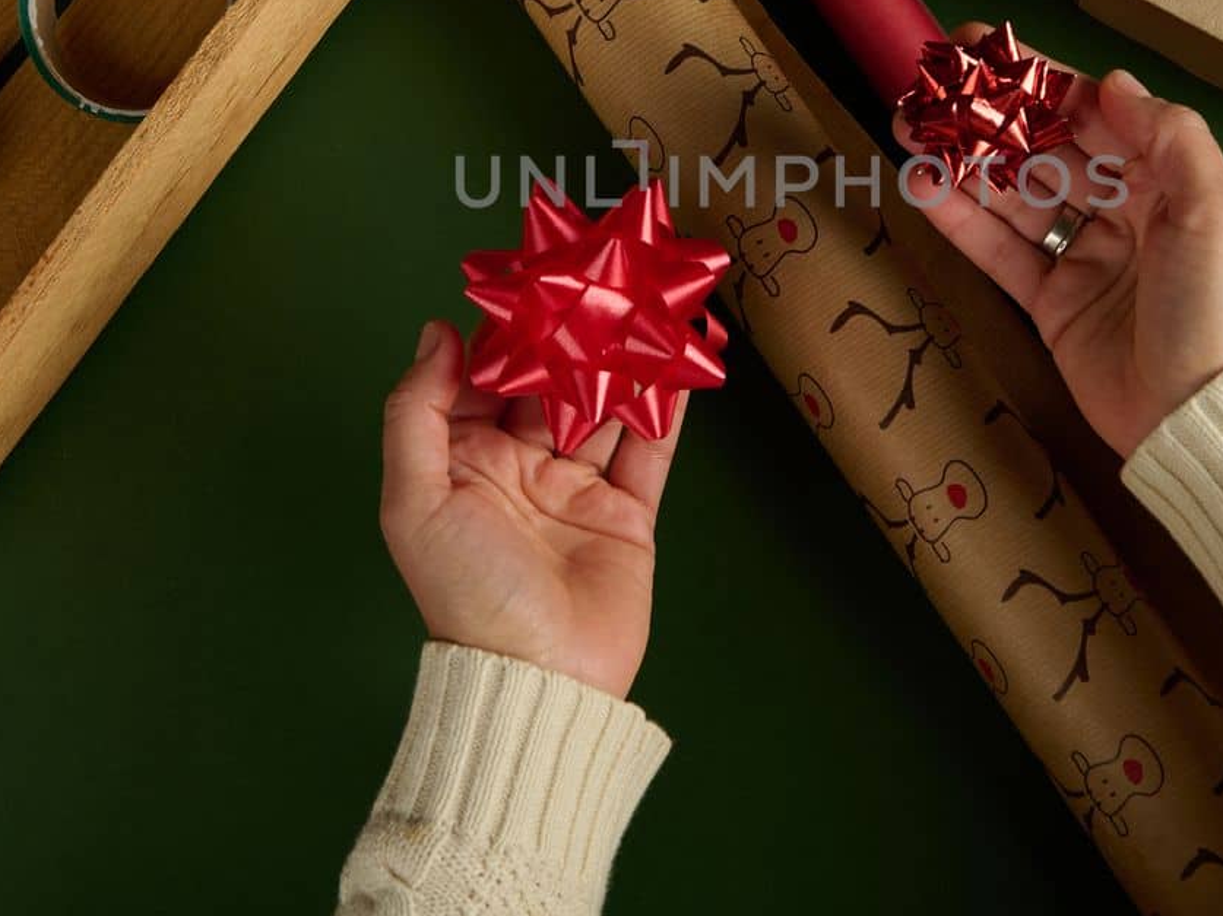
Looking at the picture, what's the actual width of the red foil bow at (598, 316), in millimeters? approximately 75 millimeters
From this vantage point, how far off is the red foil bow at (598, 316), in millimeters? approximately 659 millimeters
